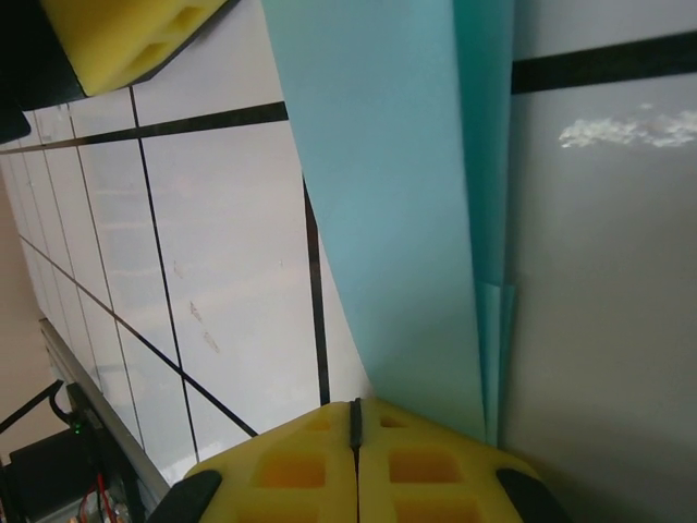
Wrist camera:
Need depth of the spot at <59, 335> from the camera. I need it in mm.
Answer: roughly 511 mm
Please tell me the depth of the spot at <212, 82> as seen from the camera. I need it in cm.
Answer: roughly 11.2 cm
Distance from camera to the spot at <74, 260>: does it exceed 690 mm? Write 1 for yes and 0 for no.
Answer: 0
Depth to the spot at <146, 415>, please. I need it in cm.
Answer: roughly 25.7 cm
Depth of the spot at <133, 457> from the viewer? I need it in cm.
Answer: roughly 31.6 cm
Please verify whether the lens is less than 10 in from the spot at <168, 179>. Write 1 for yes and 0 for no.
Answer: 1
